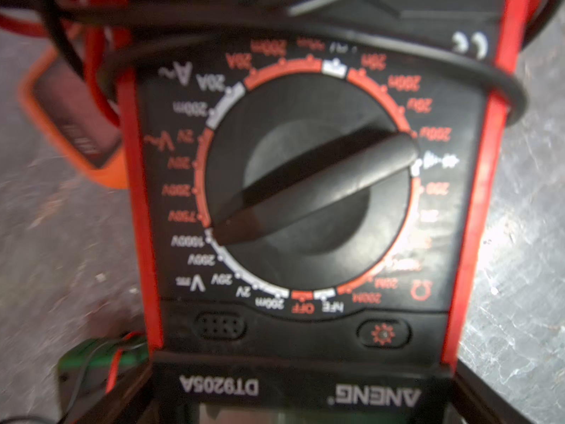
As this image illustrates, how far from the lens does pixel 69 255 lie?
0.660 ft

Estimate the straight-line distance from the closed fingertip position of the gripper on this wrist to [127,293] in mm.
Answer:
164

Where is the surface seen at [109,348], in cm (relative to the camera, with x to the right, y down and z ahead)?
(-11.5, 8.5, 16.7)

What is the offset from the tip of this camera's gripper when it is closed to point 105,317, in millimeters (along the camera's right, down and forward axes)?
(-148, 30, 107)

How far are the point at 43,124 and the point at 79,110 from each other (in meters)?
0.02

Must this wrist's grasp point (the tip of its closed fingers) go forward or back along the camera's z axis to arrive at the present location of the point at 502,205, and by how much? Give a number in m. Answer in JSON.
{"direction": "forward", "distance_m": 0.059}

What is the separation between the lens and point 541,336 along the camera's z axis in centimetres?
15.9

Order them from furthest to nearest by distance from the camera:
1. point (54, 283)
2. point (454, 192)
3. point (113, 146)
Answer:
point (54, 283) → point (113, 146) → point (454, 192)

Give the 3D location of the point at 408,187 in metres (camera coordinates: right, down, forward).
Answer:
(0.027, -0.005, 0.050)

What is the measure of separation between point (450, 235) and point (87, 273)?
0.25 m

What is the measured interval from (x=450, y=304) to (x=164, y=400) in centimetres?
7.7

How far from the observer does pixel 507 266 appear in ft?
0.52

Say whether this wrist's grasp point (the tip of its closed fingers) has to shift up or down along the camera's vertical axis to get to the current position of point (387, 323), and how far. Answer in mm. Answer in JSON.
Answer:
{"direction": "up", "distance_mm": 25}

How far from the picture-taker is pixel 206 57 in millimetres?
49

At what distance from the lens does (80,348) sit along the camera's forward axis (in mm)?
175

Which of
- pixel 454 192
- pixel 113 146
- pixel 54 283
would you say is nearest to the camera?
pixel 454 192

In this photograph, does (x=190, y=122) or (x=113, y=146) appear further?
(x=113, y=146)

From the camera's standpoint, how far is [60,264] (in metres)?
0.20

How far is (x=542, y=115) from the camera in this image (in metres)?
0.15

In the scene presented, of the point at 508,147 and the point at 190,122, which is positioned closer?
the point at 190,122

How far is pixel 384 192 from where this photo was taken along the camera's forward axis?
50 mm

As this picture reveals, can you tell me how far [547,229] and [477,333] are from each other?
0.274ft

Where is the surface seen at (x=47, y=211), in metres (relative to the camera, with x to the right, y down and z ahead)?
(-0.184, 0.000, 0.200)

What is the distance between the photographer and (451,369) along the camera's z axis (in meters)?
0.06

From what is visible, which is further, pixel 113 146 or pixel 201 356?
pixel 113 146

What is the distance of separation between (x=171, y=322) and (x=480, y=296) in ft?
0.66

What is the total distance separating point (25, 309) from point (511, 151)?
0.39m
